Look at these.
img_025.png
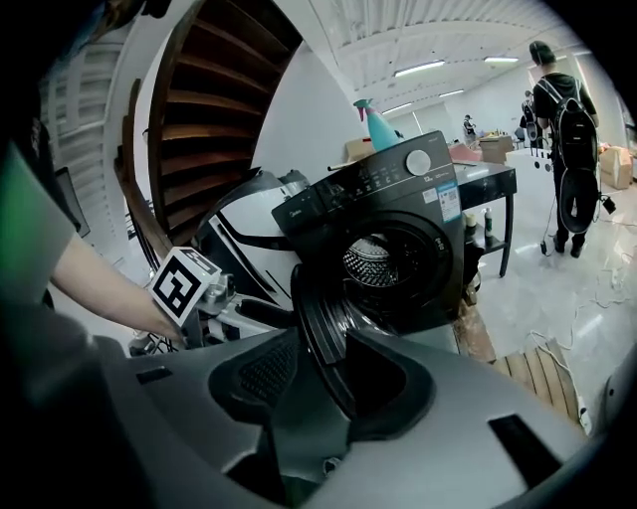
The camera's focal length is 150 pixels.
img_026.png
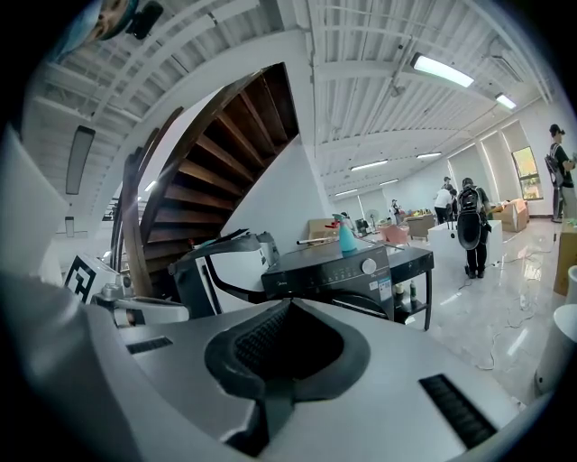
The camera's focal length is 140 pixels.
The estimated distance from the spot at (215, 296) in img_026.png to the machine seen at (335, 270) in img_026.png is 74.7 cm.
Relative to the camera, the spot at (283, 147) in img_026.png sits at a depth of 191.3 cm.
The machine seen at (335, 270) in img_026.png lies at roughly 54.8 cm from the camera.
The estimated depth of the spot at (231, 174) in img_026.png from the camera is 160.8 cm.
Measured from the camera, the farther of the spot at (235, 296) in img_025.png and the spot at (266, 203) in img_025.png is the spot at (266, 203) in img_025.png.
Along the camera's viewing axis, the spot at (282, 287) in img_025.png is 89.2 cm out.
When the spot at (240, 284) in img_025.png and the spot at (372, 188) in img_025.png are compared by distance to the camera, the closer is the spot at (372, 188) in img_025.png.
